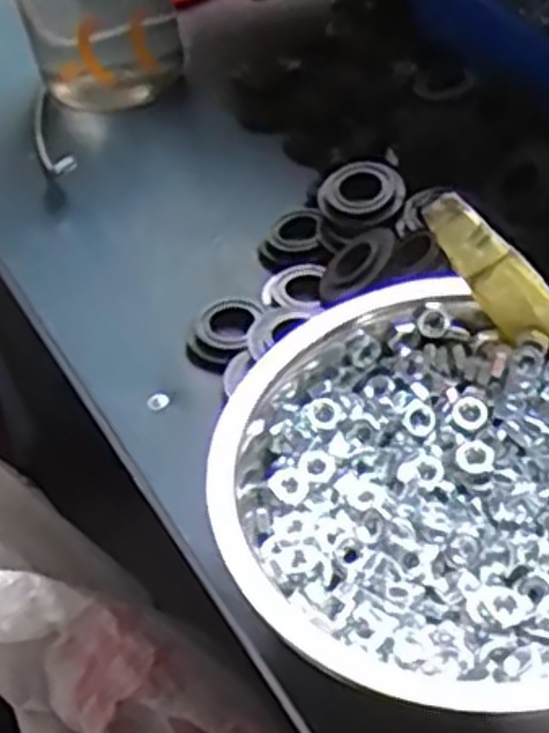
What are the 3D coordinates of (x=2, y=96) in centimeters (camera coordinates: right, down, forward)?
(-21.3, -21.2, 82.8)

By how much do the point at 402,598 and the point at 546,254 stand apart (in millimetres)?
204

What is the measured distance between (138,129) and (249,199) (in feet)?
0.320

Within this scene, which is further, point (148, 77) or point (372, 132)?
point (148, 77)

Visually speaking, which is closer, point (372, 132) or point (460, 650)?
point (460, 650)

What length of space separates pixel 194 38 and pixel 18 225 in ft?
0.654

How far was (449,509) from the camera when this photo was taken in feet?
1.171

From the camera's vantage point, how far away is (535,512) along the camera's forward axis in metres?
0.343

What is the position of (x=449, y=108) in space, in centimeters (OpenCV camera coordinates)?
(10.2, -14.9, 57.3)

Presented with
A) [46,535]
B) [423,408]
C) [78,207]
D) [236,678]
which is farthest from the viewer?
[46,535]

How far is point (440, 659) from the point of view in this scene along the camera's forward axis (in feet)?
0.988

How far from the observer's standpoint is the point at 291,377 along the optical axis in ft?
1.292

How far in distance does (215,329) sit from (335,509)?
16.5 cm

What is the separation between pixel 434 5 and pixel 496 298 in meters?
0.302

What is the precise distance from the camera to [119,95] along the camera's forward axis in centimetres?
67.6

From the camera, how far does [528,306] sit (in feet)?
1.253

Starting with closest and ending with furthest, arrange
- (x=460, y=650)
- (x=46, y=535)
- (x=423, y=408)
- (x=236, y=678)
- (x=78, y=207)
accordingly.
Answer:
(x=460, y=650)
(x=423, y=408)
(x=236, y=678)
(x=78, y=207)
(x=46, y=535)

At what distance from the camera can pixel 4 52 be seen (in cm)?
79.1

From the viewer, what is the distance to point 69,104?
26.76 inches

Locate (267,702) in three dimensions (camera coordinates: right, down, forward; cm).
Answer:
(-0.4, 19.0, 54.0)

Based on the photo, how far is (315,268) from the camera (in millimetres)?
519

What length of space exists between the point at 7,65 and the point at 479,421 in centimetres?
57.1
